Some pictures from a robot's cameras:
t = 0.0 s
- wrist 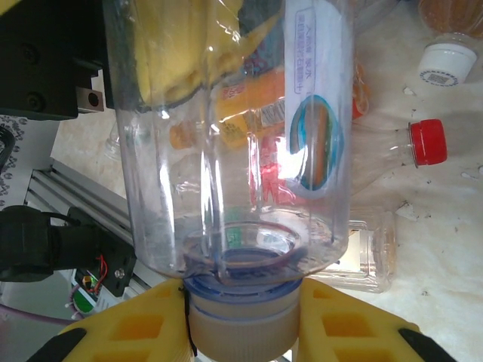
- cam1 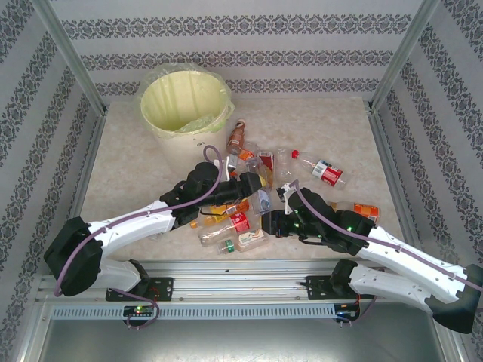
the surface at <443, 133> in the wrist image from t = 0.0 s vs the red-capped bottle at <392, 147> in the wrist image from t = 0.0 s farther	the red-capped bottle at <392, 147> in the wrist image from t = 0.0 s
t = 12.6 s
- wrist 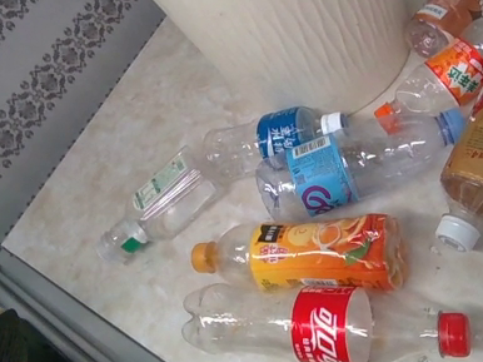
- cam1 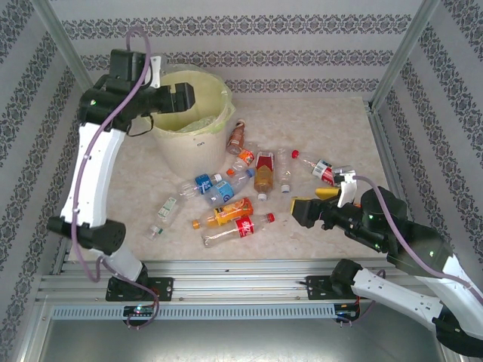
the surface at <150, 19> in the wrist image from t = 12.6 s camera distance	955 mm
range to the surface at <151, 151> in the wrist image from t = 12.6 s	706 mm
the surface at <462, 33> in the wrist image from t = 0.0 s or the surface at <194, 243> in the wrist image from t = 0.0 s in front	the surface at <194, 243> in the wrist image from t = 0.0 s
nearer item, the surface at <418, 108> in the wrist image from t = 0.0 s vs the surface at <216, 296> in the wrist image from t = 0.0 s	the surface at <216, 296> in the wrist image from t = 0.0 s
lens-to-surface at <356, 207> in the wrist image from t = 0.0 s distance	250 mm
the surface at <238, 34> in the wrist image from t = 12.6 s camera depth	447 mm
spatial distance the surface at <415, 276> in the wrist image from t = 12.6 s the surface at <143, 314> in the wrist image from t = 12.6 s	297 mm
